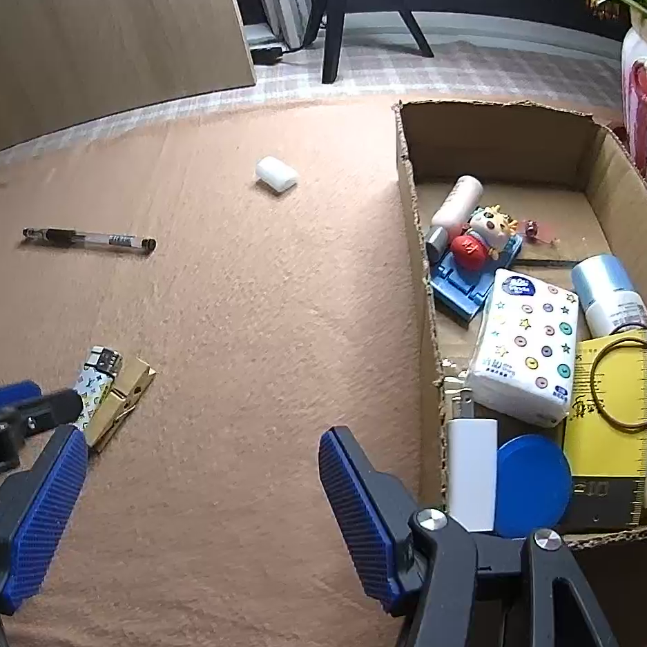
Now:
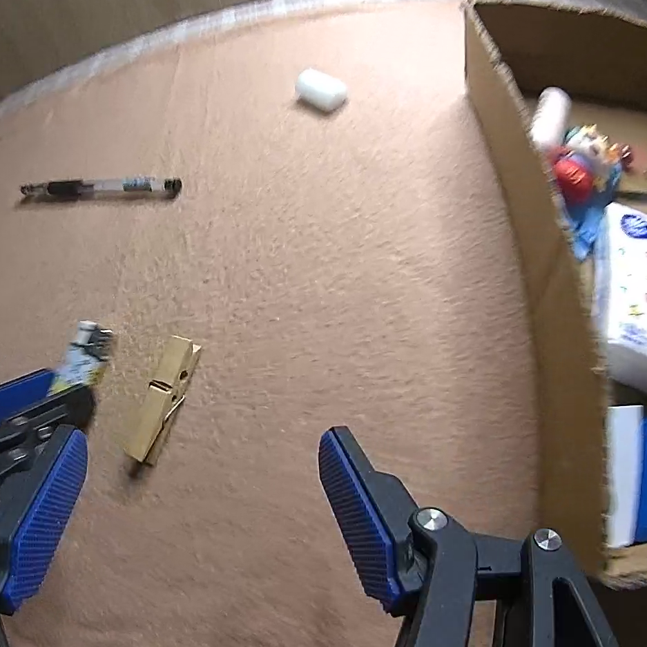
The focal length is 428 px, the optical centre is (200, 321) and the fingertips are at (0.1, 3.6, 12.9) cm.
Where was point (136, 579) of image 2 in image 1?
[85, 551]
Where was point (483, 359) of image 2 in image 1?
[376, 390]
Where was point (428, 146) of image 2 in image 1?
[356, 224]
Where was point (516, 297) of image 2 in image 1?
[411, 344]
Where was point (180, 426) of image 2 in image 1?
[133, 430]
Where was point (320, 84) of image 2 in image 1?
[275, 170]
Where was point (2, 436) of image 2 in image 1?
out of view
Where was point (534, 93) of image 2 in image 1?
[452, 179]
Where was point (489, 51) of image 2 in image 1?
[403, 147]
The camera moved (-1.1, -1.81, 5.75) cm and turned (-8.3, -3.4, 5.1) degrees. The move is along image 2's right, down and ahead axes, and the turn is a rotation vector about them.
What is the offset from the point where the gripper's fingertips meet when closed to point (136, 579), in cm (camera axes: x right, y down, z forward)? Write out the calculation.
Same point in image 1: (85, 551)
Lens distortion: large, but it has little effect on this depth
Without the rotation = (85, 551) rotated by (8.3, 3.4, -5.1) degrees = (135, 482)
Disparity in y = 482 - 579 = -97 px
Pixels from centre = 482 - 321 = 161 px
Depth = (focal length · move down - pixels from centre · move ahead) / disparity = (428 · (-1.81) - 161 · 5.75) / (-97) = (-774.68 - 925.75) / (-97) = -1700.43 / (-97) = 17.5 cm
Right of the camera ≈ -3.1 cm
Down from the camera ≈ 12.3 cm
Offset = (right, down, depth) - fingertips = (-3.1, 12.3, 17.5) - (0.1, 3.6, 12.9) = (-3.2, 8.7, 4.6) cm
Between the fingers? no
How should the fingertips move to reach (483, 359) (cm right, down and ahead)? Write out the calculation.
Same point in image 1: (376, 390)
Lens distortion: too large to triangulate
Estimated depth ≈ 14.8 cm
Right of the camera ≈ 11.7 cm
Down from the camera ≈ 1.6 cm
Offset = (right, down, depth) - fingertips = (11.7, 1.6, 14.8) - (0.1, 3.6, 12.9) = (11.6, -2.0, 1.9) cm
Between the fingers? no
